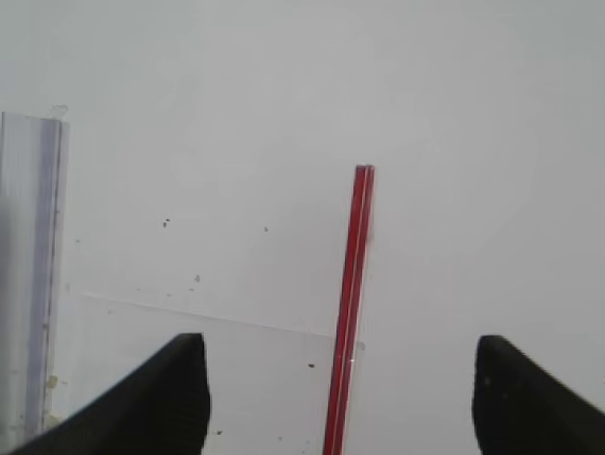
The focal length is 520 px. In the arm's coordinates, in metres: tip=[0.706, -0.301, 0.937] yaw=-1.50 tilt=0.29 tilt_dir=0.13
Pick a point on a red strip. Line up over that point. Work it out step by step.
Red strip: at (348, 333)
Spot straight below the gripper: (344, 264)
Offset right in the image ≈ 0.003 m
Offset up in the image ≈ -0.039 m
Image right, in the arm's axes = (cos(yaw), sin(yaw)) = (cos(-1.50), sin(-1.50)) = (0.071, -0.997)
Image up, in the arm's axes = (-sin(yaw), cos(yaw)) = (0.997, 0.071)
Move = offset right × image right + offset up × image up = 0.003 × (0.071, -0.997) + (-0.039) × (0.997, 0.071) = (-0.039, -0.006) m
Target = tip + move = (0.706, -0.301) + (-0.039, -0.006) = (0.667, -0.307) m
Length of the move = √((-0.039)² + (-0.006)²) = 0.039 m
Lined up before moving (within 0.02 m)? 0.039 ≥ 0.02, so no
